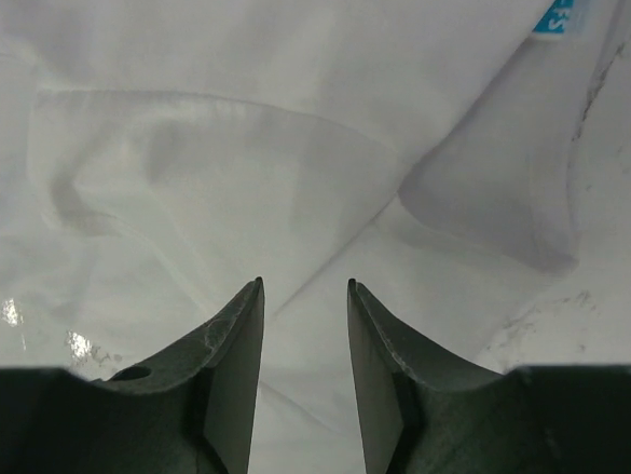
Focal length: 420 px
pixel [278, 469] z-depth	276 mm
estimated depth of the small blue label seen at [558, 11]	138 mm
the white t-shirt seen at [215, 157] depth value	205 mm
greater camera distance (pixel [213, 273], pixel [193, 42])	Pixel [213, 273]
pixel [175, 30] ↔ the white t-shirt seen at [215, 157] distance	59 mm
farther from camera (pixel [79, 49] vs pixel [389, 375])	Pixel [79, 49]
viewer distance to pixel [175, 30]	189 mm
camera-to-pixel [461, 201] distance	172 mm
